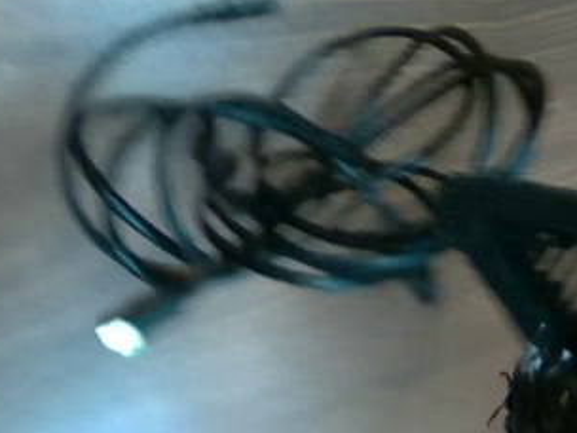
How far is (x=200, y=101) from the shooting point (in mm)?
287

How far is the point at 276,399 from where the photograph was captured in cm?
33.6

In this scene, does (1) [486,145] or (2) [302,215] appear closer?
(2) [302,215]

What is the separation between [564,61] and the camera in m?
0.35

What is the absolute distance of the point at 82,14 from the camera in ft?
0.85

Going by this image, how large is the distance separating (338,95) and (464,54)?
74mm

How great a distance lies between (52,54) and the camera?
10.21 inches

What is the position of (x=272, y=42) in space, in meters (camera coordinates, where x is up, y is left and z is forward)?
(0.084, 0.008, 0.293)

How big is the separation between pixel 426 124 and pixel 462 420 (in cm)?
17.7

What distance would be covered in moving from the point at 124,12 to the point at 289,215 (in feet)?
0.42

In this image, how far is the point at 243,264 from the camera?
12.32 inches

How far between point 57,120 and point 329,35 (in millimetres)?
137

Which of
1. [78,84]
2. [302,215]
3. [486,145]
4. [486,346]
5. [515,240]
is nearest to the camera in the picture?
[515,240]

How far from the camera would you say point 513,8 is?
336mm

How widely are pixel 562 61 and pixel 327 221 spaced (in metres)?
0.16

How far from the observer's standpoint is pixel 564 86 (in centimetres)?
35.7

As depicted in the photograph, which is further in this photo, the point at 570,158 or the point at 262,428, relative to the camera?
the point at 570,158

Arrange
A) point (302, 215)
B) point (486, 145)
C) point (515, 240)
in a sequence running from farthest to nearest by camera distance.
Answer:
point (486, 145), point (302, 215), point (515, 240)

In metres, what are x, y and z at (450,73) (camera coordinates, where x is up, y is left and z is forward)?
(0.076, -0.084, 0.331)

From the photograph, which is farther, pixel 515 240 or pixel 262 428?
pixel 262 428

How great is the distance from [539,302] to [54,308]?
0.679ft

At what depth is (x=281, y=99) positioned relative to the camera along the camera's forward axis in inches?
11.86

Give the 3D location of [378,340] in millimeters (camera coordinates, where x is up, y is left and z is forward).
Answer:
(-67, -48, 350)
